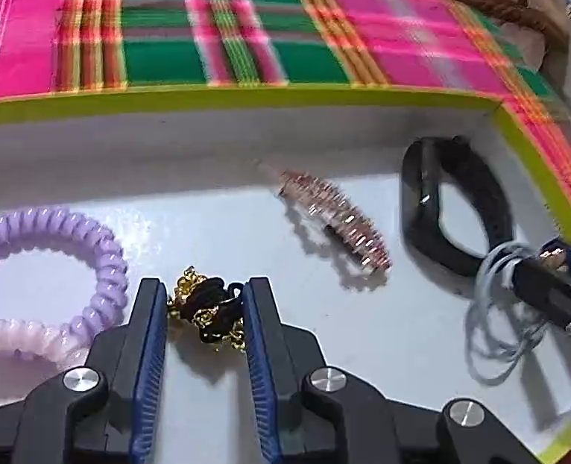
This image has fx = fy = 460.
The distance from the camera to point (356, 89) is 7 inches.
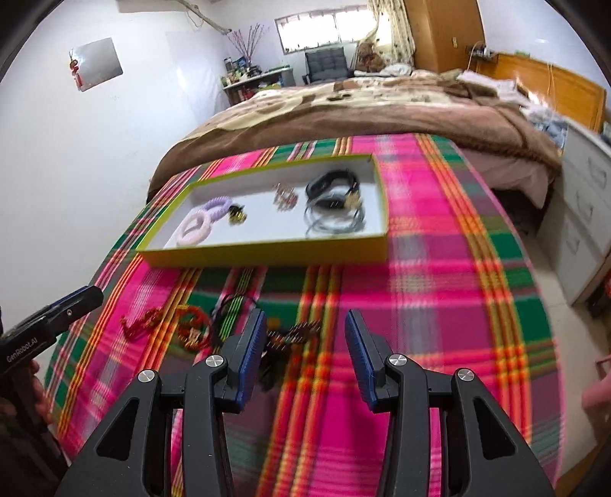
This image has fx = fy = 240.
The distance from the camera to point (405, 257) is 7 inches.
